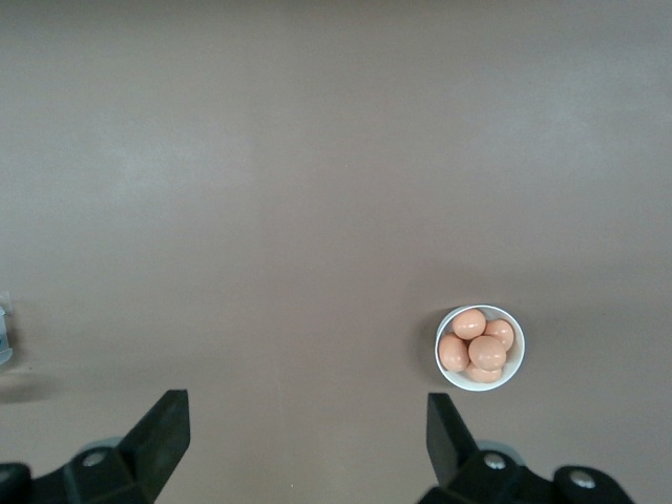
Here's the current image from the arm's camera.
the spot at pixel (455, 424) range from camera: 12.2 cm
the spot at pixel (578, 316) range from camera: 57.0 cm
the spot at pixel (266, 179) range from camera: 55.3 cm
